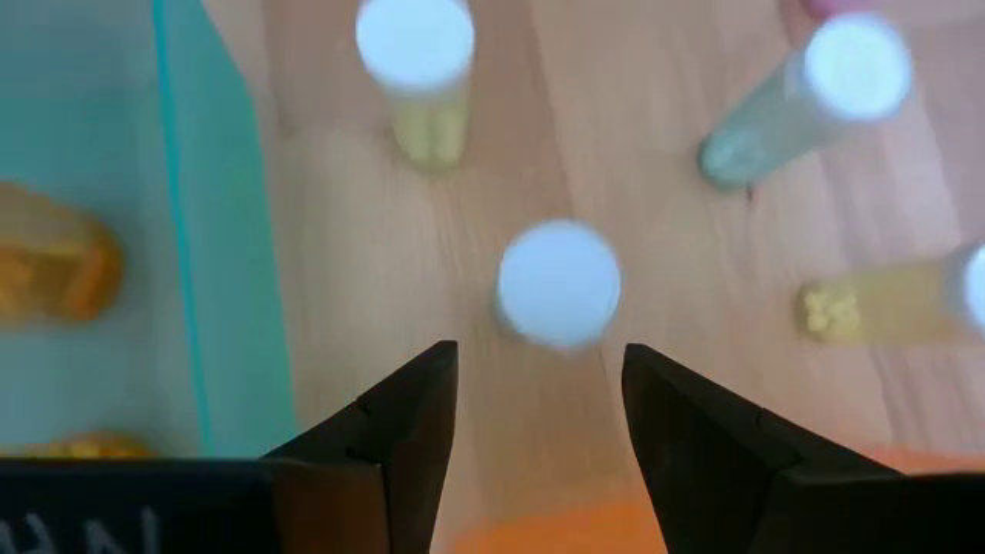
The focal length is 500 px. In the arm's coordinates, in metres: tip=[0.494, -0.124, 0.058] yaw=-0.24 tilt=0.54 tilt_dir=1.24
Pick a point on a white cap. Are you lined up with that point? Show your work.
White cap: at (559, 287)
Where the gripper would land: (519, 372)
Error right in the picture ≈ 0.002 m
Error up in the picture ≈ 0.017 m
Picture right, in the arm's axes = (cos(yaw), sin(yaw)) = (cos(-0.24), sin(-0.24)) = (0.971, -0.238)
Picture up, in the arm's axes = (-sin(yaw), cos(yaw)) = (0.238, 0.971)
Move = error right * picture right + error up * picture up = 0.002 * (0.971, -0.238) + 0.017 * (0.238, 0.971) = (0.006, 0.016) m
Target = tip + move = (0.494, -0.124) + (0.006, 0.016) = (0.500, -0.108) m
Length of the move = sqrt(0.006^2 + 0.016^2) = 0.017 m
Lined up (within 0.02 m)? 0.017 < 0.02, so yes
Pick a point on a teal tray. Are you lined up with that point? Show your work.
Teal tray: at (128, 120)
Where the gripper would land: (519, 372)
Error right in the picture ≈ -0.130 m
Error up in the picture ≈ 0.081 m
Picture right, in the arm's axes = (cos(yaw), sin(yaw)) = (cos(-0.24), sin(-0.24)) = (0.971, -0.238)
Picture up, in the arm's axes = (-sin(yaw), cos(yaw)) = (0.238, 0.971)
Move = error right * picture right + error up * picture up = -0.130 * (0.971, -0.238) + 0.081 * (0.238, 0.971) = (-0.107, 0.110) m
Target = tip + move = (0.494, -0.124) + (-0.107, 0.110) = (0.387, -0.014) m
Length of the move = sqrt((-0.107)^2 + 0.110^2) = 0.153 m
Lined up (within 0.02 m)? 0.153 >= 0.02, so no
